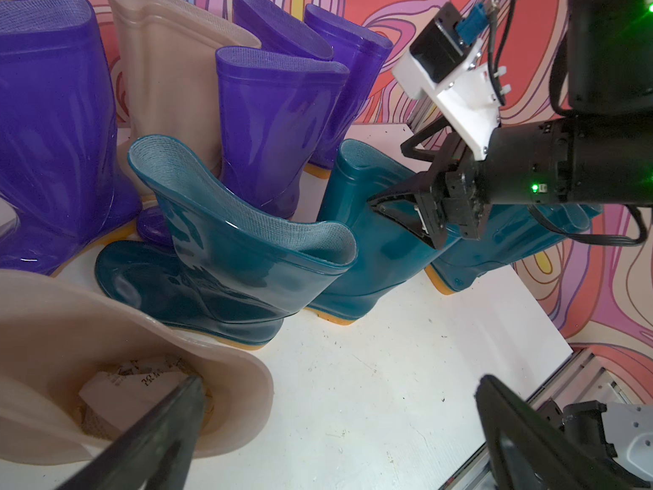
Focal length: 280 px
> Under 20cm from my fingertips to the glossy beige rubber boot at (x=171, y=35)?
No.
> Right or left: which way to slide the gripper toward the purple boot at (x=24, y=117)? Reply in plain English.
Measured against the claw, the purple boot at (x=24, y=117) lies left.
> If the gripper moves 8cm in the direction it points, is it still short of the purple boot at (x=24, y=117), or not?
Yes.
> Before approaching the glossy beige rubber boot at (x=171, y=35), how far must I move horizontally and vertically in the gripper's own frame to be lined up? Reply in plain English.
Aligning the claw with the glossy beige rubber boot at (x=171, y=35) in gripper coordinates takes 18.7cm to the left and 13.0cm up.
